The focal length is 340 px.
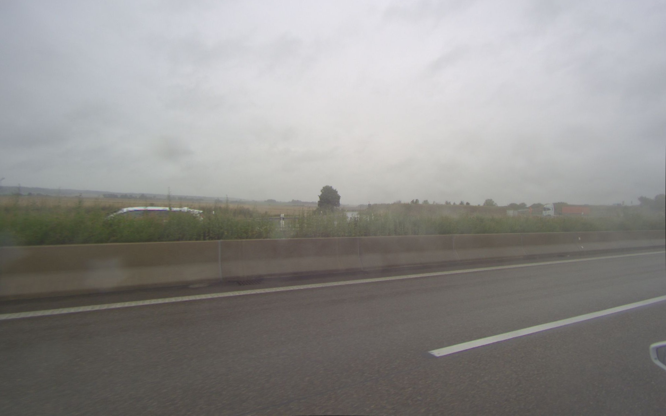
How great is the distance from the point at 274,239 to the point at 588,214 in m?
15.6

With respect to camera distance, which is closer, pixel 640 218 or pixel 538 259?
pixel 538 259

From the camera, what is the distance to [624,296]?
6.09 meters

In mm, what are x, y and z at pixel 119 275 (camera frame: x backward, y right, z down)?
(-6354, -4029, 1167)

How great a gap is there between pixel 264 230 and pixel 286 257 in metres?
0.84

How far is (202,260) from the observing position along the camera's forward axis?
716cm

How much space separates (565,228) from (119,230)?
15.7m

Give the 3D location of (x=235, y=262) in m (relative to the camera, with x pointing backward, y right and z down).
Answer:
(-7.47, -2.19, 1.09)

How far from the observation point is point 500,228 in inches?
481

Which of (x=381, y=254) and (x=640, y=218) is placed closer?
(x=381, y=254)

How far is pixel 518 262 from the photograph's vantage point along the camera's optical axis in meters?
10.2

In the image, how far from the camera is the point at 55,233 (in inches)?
249

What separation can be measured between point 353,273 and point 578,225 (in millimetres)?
11947

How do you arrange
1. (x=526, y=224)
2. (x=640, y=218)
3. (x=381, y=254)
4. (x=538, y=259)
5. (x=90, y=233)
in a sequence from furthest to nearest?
(x=640, y=218) → (x=526, y=224) → (x=538, y=259) → (x=381, y=254) → (x=90, y=233)

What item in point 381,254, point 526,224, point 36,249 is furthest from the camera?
point 526,224

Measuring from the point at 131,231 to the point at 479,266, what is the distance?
8493 millimetres

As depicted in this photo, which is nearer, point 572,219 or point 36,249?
point 36,249

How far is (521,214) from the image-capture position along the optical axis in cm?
1396

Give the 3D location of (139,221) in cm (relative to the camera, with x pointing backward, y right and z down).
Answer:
(-721, -414, 22)

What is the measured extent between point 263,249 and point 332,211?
2592 millimetres

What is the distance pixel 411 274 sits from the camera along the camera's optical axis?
8.14 m

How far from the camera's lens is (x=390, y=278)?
744 cm

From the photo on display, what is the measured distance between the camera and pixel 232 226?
7939mm
